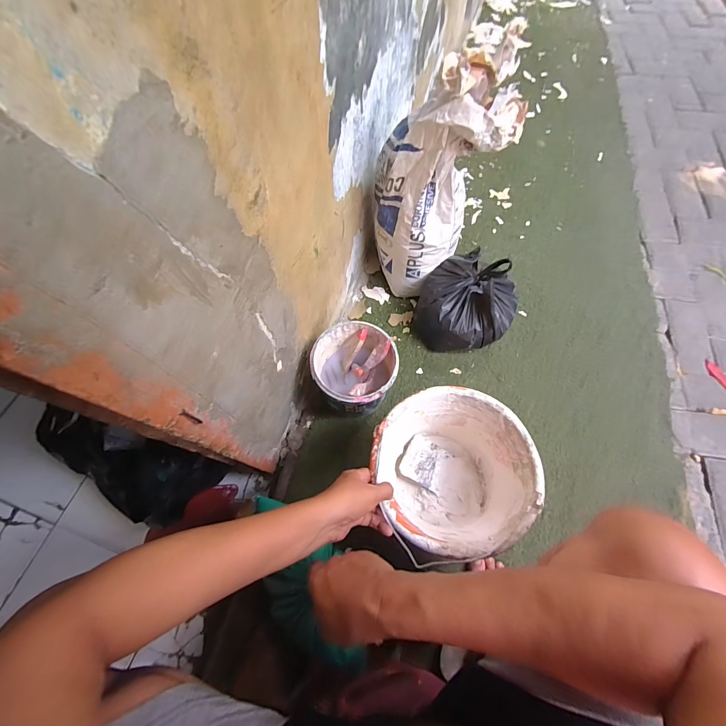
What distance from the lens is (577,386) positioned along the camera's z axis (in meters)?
0.803

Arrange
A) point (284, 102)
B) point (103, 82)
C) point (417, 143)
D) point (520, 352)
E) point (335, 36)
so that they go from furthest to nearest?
point (520, 352) > point (417, 143) > point (335, 36) > point (284, 102) > point (103, 82)

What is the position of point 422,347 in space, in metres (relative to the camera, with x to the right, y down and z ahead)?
(0.148, -0.040, 0.836)

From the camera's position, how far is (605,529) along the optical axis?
327 millimetres

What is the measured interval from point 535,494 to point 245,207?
532 mm

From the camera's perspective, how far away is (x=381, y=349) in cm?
66.2

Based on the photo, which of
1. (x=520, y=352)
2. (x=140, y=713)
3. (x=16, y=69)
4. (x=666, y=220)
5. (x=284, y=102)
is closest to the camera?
(x=16, y=69)

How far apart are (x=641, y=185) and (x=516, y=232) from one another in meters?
0.531

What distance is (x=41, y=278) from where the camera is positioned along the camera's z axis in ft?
0.635

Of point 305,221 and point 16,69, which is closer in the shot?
point 16,69

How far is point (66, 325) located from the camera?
0.216 metres

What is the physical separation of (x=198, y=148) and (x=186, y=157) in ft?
0.054

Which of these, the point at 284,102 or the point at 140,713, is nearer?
the point at 140,713

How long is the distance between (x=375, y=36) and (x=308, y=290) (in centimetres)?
42.4

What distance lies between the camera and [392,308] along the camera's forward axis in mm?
881

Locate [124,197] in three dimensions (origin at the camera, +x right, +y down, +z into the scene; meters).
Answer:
(-0.162, -0.113, 0.228)

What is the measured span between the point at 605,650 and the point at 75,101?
1.558 ft

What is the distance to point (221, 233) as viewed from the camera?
341mm

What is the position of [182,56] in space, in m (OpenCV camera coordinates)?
(-0.130, -0.221, 0.241)

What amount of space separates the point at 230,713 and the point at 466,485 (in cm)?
44.2

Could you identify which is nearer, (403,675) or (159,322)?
(159,322)

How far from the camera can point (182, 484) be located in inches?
25.64

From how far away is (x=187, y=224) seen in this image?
29.4 cm
